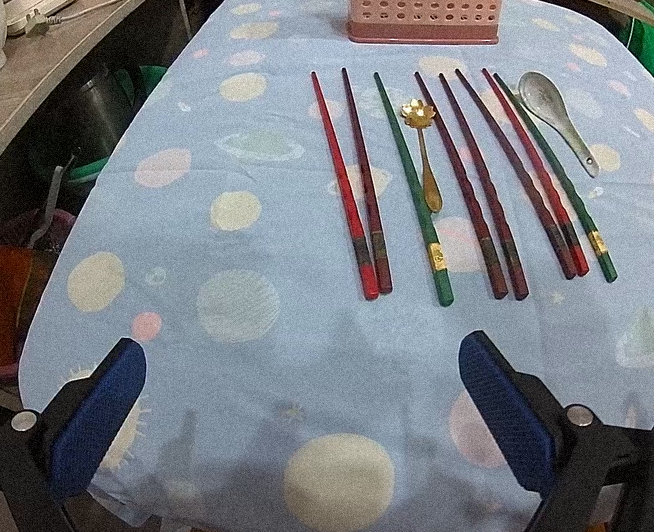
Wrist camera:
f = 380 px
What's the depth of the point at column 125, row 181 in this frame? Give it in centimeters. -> roughly 27.4 centimetres
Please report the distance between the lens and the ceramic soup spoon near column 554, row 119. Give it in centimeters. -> roughly 29.5 centimetres
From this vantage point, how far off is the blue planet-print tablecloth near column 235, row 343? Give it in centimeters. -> roughly 20.5 centimetres
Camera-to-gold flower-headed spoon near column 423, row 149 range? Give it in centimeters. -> roughly 27.9 centimetres
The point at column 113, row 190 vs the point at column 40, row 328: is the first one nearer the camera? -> no
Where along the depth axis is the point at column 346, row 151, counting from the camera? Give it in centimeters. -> roughly 28.0 centimetres
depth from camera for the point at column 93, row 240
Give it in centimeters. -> roughly 24.4 centimetres
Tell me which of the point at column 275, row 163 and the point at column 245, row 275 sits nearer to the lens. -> the point at column 245, row 275
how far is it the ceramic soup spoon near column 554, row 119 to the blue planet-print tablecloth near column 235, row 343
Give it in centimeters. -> roughly 33.1 centimetres
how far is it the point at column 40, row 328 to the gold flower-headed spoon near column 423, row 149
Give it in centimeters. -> roughly 31.0 centimetres
